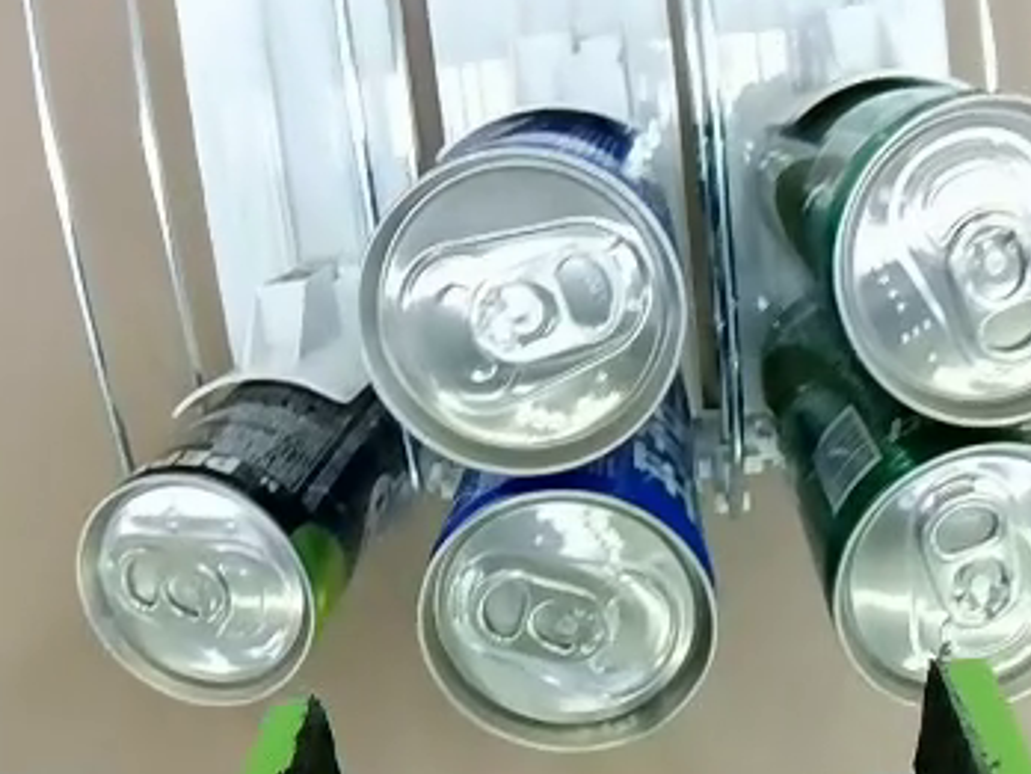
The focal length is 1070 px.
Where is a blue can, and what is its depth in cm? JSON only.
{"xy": [564, 606], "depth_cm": 18.0}
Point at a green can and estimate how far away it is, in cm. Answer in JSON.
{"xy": [967, 226], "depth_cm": 15.2}
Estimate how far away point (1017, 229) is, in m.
0.15
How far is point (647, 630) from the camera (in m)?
0.18
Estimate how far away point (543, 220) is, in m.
0.16
